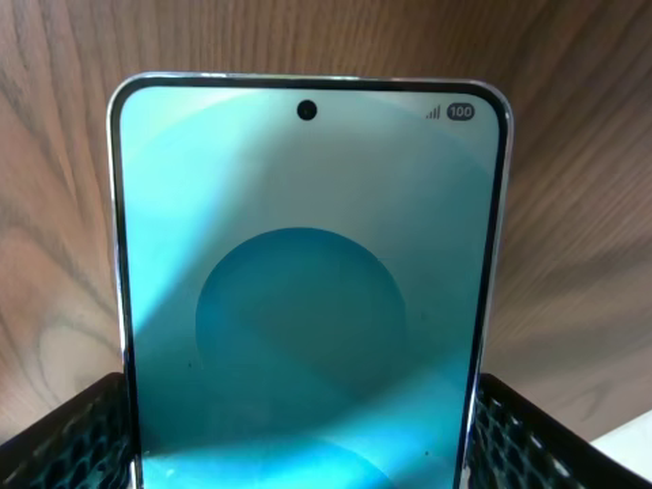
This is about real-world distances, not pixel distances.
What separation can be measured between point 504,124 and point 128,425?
0.274 feet

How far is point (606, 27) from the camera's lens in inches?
6.56

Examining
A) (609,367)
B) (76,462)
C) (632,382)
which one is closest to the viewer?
(76,462)

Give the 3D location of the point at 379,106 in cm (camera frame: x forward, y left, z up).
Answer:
(6.8, -0.8, 2.1)

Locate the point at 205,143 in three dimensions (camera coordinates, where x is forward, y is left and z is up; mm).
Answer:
(69, 19, 16)

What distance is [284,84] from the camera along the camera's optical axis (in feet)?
0.22

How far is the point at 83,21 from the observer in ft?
0.47

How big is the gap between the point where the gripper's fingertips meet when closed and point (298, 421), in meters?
0.007

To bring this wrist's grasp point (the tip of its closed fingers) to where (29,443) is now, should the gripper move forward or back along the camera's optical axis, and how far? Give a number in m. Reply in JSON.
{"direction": "back", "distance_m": 0.037}

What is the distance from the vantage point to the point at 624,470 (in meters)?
0.07

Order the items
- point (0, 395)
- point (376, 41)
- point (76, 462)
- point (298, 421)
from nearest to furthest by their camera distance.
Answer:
1. point (76, 462)
2. point (298, 421)
3. point (376, 41)
4. point (0, 395)

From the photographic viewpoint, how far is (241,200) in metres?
0.07

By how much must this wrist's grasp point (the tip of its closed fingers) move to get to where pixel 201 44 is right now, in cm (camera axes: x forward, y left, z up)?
(5.8, 3.6, 10.5)

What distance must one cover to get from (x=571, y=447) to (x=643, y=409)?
56.8cm

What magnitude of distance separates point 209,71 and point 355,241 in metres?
0.12

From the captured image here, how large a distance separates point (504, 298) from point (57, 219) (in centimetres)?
27.3

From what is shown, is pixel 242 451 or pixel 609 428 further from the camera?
pixel 609 428

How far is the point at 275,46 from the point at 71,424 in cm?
13.7

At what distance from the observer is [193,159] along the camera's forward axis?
70 mm

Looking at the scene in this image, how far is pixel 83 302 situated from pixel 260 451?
21.9 cm

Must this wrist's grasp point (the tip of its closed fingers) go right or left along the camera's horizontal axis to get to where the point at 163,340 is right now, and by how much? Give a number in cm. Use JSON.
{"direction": "left", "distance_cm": 2.3}

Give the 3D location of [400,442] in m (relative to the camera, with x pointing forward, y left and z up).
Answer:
(0.091, -0.015, -0.040)

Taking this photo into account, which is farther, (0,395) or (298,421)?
(0,395)

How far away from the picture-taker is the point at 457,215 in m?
0.07

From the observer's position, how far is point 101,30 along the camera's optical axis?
0.14m

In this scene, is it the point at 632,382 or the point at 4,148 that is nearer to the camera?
the point at 4,148

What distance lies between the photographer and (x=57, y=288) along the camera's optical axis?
249mm
